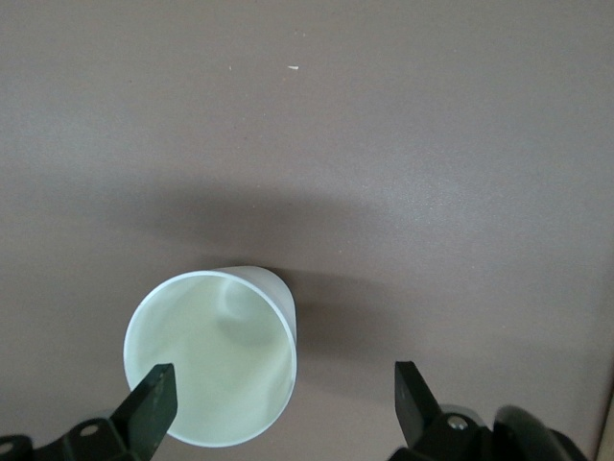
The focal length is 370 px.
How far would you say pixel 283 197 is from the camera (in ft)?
0.760

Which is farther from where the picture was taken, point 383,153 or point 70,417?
point 70,417

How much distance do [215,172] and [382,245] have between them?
0.373 feet

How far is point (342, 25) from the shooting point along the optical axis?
0.220 metres

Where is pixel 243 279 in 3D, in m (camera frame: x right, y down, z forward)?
(-0.030, 0.022, 0.167)

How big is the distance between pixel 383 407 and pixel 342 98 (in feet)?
0.644

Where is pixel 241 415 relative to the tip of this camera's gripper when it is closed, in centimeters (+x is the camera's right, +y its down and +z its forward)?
(-2.2, 2.7, 1.1)

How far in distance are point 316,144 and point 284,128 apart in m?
0.022

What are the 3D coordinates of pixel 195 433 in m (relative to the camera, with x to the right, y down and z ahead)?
(-0.051, 0.090, 0.165)

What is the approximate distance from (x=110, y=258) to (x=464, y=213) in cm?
22.8

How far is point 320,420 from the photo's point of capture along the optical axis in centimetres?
24.2

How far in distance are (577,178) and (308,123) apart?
6.41 inches

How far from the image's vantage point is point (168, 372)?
0.468 feet

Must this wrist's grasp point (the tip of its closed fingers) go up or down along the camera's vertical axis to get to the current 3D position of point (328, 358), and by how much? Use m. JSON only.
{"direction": "down", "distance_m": 0.022}

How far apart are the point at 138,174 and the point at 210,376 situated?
0.440ft

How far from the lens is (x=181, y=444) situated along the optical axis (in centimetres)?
25.2

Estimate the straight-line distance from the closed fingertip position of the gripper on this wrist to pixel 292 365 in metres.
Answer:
0.003

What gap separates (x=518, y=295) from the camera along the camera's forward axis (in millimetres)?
225

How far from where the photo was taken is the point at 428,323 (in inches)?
9.10

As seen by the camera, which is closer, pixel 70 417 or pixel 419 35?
pixel 419 35

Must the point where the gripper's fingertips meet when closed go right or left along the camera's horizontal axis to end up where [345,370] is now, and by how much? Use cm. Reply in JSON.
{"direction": "right", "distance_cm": 3.4}

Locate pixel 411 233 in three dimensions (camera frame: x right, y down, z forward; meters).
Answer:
(0.062, 0.001, 0.227)

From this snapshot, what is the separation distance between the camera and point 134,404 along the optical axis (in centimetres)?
11.7

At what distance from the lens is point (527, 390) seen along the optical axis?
230 mm
